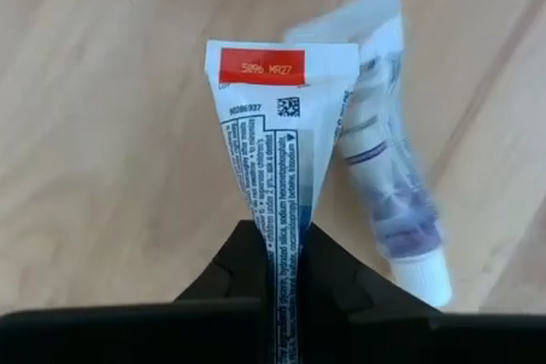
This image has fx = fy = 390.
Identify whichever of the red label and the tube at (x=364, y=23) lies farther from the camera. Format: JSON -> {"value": "tube"}
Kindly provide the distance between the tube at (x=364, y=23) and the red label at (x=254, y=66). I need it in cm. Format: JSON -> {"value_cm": 6.0}
